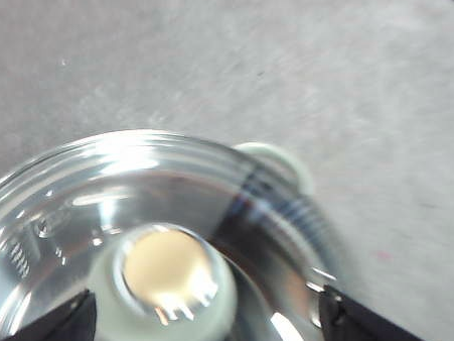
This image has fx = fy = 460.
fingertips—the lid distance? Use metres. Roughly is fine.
0.08
